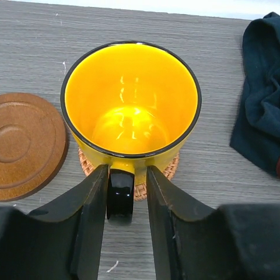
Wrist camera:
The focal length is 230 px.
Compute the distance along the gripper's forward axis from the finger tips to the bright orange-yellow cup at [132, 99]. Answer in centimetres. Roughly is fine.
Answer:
5cm
